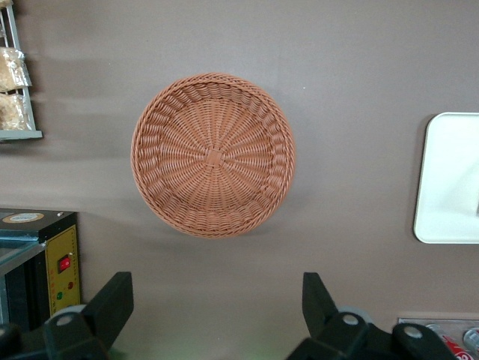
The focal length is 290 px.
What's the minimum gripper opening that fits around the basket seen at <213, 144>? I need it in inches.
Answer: 11 in
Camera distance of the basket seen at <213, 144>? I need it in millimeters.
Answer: 553 mm
